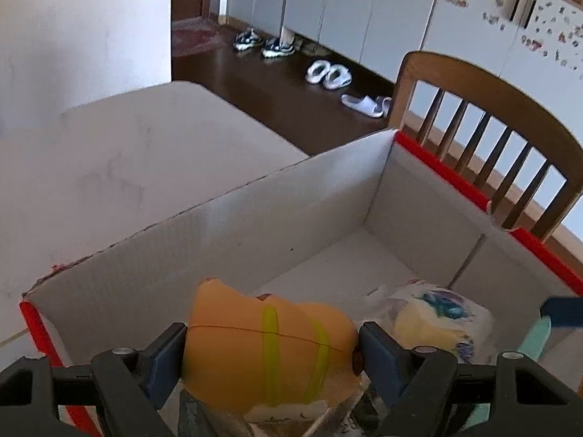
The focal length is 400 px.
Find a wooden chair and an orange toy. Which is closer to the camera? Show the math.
Wooden chair: pixel (510, 105), depth ≈ 65.6 cm
Orange toy: pixel (267, 349), depth ≈ 11.9 cm
Depths: 11.9 < 65.6
Closer: orange toy
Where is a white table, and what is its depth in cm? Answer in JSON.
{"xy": [11, 211], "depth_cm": 33.3}
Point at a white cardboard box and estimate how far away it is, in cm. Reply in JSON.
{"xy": [309, 199], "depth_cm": 27.8}
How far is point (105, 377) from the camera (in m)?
0.085
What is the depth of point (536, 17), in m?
1.200
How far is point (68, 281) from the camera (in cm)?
17.2
